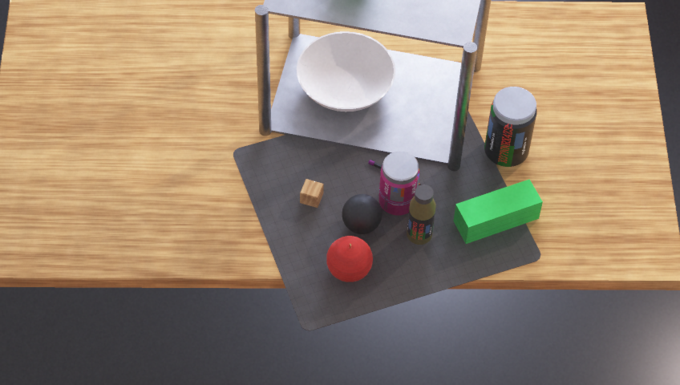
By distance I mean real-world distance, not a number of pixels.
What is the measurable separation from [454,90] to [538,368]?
94.3cm

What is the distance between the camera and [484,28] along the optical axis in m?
2.751

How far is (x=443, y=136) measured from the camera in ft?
9.052

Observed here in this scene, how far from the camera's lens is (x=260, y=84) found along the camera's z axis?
2643 mm

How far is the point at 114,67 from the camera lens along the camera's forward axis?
283.9 cm

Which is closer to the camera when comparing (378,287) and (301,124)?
(378,287)

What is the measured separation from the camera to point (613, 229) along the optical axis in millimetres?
2666

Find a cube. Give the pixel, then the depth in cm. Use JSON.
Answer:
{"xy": [311, 193], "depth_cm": 265.5}

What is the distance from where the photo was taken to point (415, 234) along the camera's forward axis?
103.05 inches

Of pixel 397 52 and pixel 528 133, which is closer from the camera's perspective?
pixel 528 133

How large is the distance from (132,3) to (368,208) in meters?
0.654

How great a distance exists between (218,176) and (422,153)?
35.2 centimetres

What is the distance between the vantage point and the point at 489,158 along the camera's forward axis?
273.2 cm

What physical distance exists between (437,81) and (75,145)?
646 mm

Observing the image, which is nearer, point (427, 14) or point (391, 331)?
point (427, 14)

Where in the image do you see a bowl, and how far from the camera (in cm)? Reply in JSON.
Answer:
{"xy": [346, 70], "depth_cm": 283.1}

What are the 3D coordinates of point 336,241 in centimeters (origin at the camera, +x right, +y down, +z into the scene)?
(-0.6, 7.9, 257.3)

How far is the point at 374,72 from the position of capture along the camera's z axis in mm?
2822

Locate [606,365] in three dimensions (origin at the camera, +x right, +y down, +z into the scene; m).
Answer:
(0.593, 0.385, 3.536)
